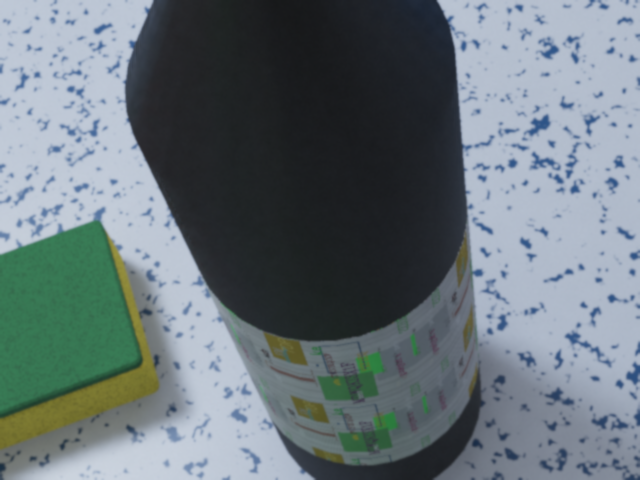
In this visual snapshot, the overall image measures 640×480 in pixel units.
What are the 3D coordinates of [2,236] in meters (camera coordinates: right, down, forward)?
(-0.148, -0.002, 0.605)

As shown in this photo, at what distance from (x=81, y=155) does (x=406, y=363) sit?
263 millimetres

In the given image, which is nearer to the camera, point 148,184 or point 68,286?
point 68,286

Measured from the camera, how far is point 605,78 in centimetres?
60.1

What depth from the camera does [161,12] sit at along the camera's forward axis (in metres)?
0.310

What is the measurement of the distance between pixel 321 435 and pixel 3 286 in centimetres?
16.9

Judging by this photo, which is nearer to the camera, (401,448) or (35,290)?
(401,448)

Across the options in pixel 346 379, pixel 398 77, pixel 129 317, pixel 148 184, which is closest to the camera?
pixel 398 77

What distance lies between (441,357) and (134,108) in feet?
0.495

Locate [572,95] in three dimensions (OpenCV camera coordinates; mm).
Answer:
(117, -67, 599)

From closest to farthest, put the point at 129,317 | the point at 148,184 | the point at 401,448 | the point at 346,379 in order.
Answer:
the point at 346,379 → the point at 401,448 → the point at 129,317 → the point at 148,184

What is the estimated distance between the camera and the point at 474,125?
1.964 ft

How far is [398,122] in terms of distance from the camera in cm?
31.6

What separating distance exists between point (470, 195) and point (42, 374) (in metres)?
0.203

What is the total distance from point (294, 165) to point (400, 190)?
1.26 inches

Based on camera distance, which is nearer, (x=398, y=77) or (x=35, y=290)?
(x=398, y=77)

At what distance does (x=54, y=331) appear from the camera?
538mm

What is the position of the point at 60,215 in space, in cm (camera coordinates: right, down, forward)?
(-12.2, -1.1, 60.7)

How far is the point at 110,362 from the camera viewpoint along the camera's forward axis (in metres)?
0.528

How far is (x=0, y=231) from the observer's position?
1.991 feet

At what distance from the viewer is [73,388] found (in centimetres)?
52.7

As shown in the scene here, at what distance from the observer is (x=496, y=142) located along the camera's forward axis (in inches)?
23.34

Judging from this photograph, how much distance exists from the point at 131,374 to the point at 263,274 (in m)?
0.198
